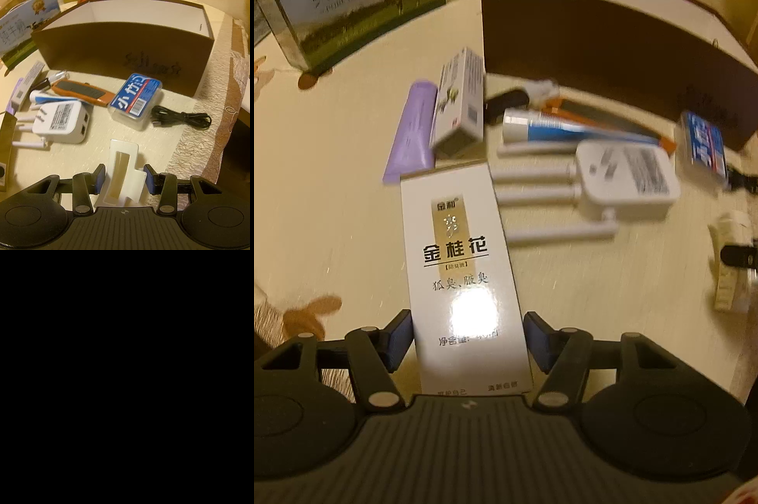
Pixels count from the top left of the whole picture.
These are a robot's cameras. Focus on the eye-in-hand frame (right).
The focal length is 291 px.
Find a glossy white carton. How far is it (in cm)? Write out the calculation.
Location: (462, 267)
Edges: (409, 294), (512, 276)
Size in the image = √((512 - 409)² + (294 - 276)²) = 105 px
Physical size ≈ 5.5 cm
Distance from the camera = focal length · physical size / size in the image = 291 · 5.5 / 105 = 15.2 cm
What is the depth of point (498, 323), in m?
0.138
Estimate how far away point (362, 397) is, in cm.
6.1
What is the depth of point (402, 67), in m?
0.310
